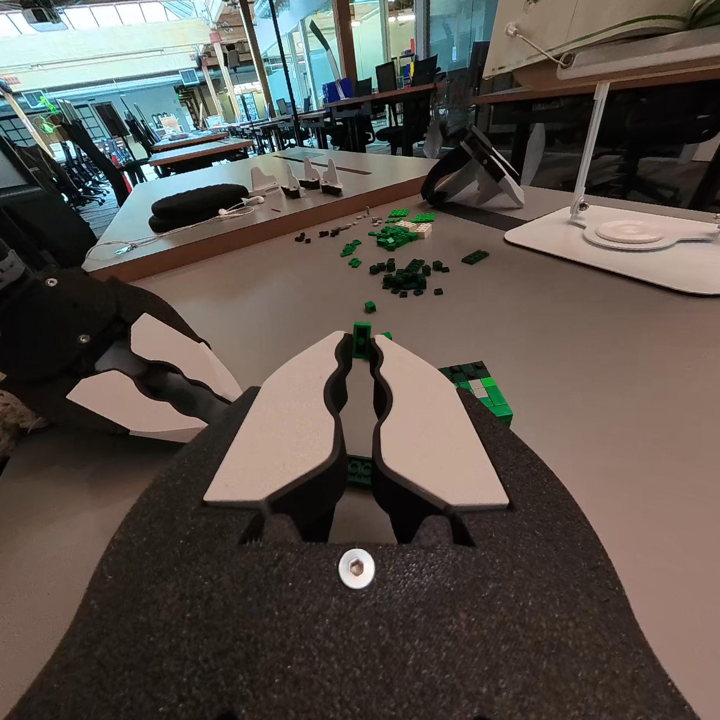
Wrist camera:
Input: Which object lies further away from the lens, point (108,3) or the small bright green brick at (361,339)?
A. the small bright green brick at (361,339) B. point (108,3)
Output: B
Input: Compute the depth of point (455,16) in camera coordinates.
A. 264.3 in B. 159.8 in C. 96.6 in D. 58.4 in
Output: B
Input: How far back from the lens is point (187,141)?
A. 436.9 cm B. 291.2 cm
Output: B
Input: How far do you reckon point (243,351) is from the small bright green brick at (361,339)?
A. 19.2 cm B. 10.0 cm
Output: A
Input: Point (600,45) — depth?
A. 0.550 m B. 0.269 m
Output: B
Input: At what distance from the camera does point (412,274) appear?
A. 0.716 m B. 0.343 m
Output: B
